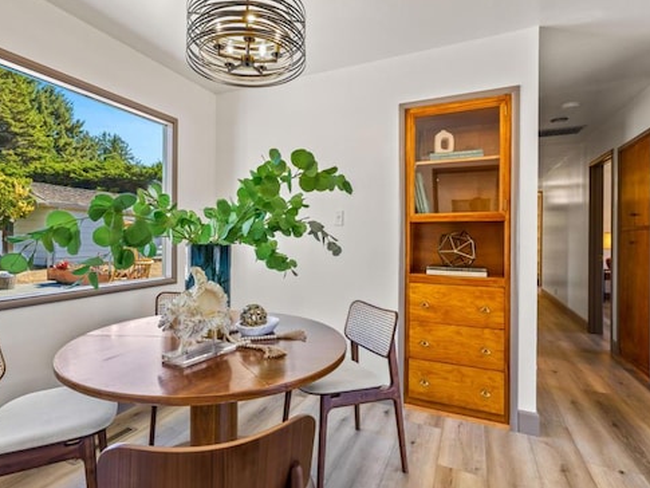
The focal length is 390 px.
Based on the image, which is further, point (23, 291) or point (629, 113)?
point (629, 113)

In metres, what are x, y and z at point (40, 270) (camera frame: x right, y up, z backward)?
(-1.61, -0.15, -2.07)

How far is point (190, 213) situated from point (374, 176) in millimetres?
1636

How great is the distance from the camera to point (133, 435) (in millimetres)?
2153

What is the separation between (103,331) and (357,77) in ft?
7.71

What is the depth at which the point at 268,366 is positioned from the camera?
1306 millimetres

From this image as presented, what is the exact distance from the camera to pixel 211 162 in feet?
10.9

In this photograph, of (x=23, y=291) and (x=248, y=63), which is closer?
(x=248, y=63)

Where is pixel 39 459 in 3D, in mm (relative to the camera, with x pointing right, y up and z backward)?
(-945, -710, -1216)

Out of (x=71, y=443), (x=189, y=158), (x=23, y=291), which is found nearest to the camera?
(x=71, y=443)

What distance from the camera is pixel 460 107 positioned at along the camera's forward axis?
8.55ft

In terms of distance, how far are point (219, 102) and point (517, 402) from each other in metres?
3.16

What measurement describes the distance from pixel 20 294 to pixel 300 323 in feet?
4.88

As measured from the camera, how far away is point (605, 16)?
230cm

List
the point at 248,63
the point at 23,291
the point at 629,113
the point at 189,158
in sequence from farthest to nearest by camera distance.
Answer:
the point at 629,113, the point at 189,158, the point at 23,291, the point at 248,63

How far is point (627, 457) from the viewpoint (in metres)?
2.18

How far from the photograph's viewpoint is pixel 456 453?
2.15m

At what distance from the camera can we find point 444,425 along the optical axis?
2.45 meters

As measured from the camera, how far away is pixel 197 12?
1.51 meters

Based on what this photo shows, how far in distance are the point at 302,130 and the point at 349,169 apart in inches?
20.0

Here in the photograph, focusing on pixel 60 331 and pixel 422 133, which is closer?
pixel 60 331

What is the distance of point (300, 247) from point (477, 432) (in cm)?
167

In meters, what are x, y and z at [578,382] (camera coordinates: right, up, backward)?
(1.97, -1.09, -3.28)
